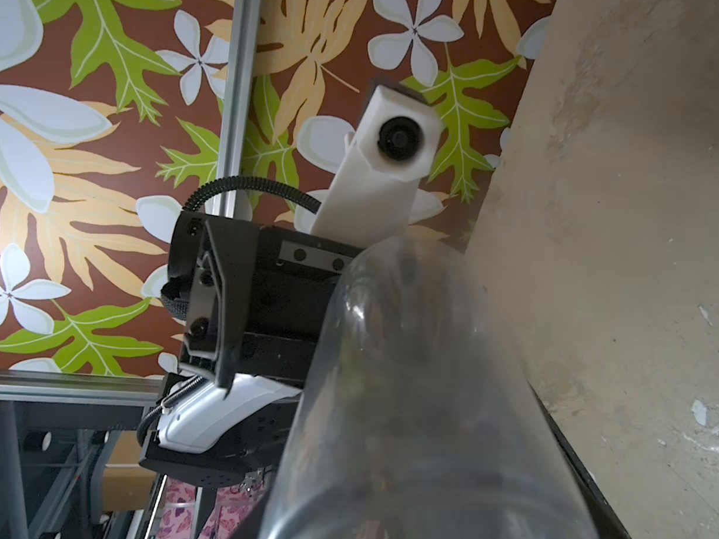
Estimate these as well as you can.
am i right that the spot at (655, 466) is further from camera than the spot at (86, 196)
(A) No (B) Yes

A

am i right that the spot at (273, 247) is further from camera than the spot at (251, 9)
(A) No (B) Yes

A

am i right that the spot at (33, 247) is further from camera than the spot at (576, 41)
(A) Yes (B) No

A

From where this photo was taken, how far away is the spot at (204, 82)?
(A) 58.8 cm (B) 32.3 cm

A

